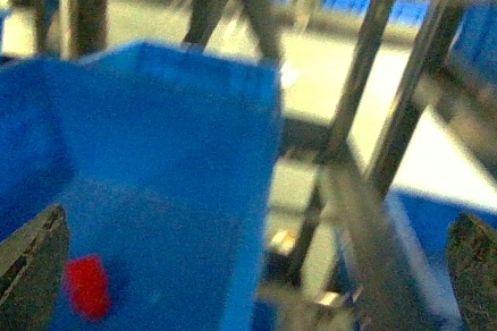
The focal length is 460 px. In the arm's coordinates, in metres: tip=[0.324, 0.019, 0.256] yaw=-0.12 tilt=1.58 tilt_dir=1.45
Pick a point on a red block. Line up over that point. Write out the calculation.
Red block: pixel (85, 285)
Spot straight below the gripper: below the image
Gap right in the image: about -0.104 m
Gap up in the image: about 0.216 m
Image right, in the arm's axes = (cos(yaw), sin(yaw)) = (cos(-0.12), sin(-0.12)) = (0.993, -0.120)
Image up, in the arm's axes = (-sin(yaw), cos(yaw)) = (0.120, 0.993)
Move = gap right * image right + gap up * image up = -0.104 * (0.993, -0.120) + 0.216 * (0.120, 0.993) = (-0.077, 0.227) m
New position = tip + move = (0.324, 0.019) + (-0.077, 0.227) = (0.247, 0.246) m
Length of the move = sqrt((-0.077)^2 + 0.227^2) = 0.240 m
Lined up before the move (within 0.02 m)? 0.240 >= 0.02, so no
